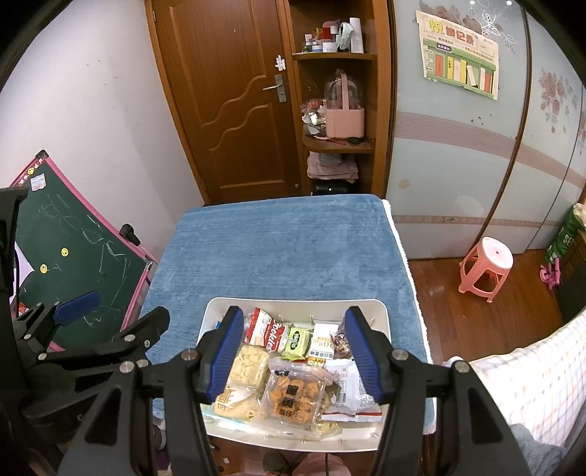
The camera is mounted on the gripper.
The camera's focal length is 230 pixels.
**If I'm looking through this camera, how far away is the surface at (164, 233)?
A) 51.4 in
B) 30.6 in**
A) 51.4 in

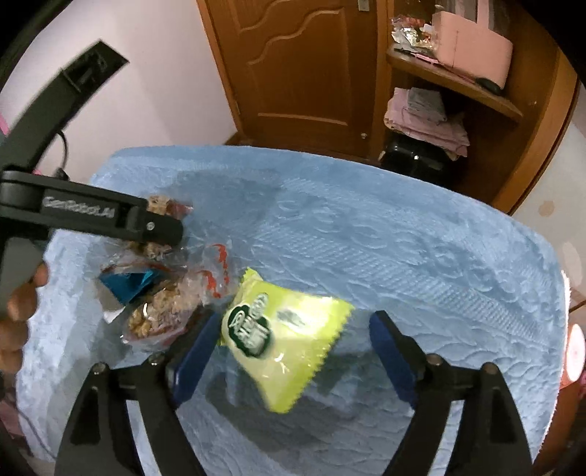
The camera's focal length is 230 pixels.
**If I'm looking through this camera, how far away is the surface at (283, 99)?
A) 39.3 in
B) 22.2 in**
A) 39.3 in

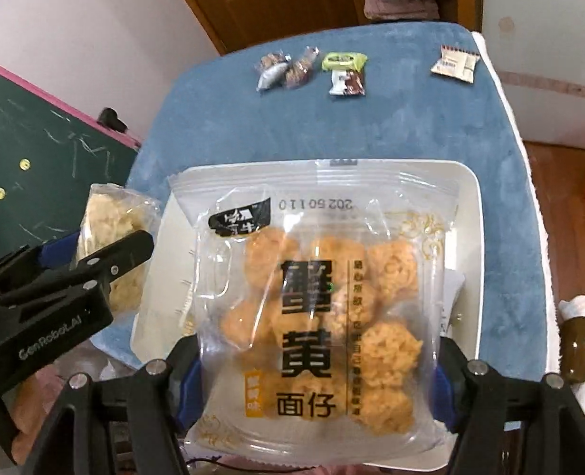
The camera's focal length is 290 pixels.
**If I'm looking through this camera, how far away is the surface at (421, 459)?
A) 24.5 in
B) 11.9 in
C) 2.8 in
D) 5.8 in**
D) 5.8 in

